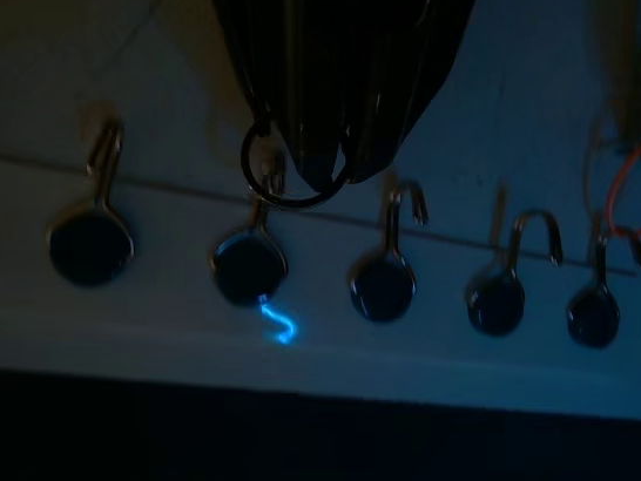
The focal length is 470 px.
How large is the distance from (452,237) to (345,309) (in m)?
0.04

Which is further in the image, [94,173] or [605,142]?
[605,142]

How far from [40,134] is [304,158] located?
0.215ft

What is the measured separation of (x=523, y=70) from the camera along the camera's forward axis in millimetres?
140

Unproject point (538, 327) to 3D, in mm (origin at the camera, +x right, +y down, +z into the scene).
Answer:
(75, 30, 162)

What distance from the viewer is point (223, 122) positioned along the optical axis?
11.6cm

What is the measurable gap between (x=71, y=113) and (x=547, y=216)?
143 millimetres

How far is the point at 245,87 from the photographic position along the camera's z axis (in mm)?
107

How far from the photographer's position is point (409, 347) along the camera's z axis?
15.0 cm

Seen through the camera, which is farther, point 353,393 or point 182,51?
point 353,393

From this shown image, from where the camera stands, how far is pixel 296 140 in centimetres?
8.6

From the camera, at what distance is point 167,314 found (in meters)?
0.13

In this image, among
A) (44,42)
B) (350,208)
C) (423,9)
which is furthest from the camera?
(350,208)

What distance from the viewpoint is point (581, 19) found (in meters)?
0.14

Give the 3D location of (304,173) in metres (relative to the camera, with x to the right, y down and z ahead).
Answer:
(-0.003, -0.014, 0.097)

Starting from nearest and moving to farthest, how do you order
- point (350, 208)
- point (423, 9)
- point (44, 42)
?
point (423, 9) → point (44, 42) → point (350, 208)

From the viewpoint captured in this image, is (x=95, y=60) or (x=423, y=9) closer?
(x=423, y=9)

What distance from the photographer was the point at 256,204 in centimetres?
12.5

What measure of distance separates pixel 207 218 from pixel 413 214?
0.199ft

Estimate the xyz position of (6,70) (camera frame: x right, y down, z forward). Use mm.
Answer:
(-71, -38, 100)

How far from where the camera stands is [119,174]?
0.11m

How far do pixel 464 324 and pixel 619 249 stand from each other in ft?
0.20
